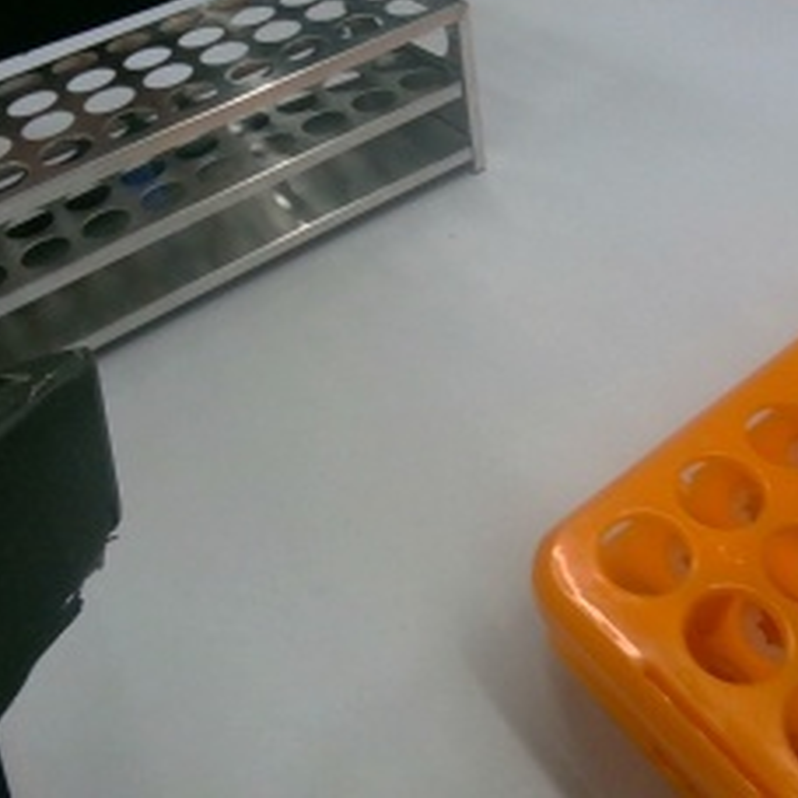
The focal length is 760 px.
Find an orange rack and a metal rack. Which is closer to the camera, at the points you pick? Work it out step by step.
Orange rack: pixel (792, 680), depth ≈ 13.3 cm
Metal rack: pixel (278, 92), depth ≈ 26.9 cm
Comparison: 13.3 < 26.9
Answer: orange rack
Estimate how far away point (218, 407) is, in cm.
26.4
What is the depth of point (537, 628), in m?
0.20
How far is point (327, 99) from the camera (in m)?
0.31
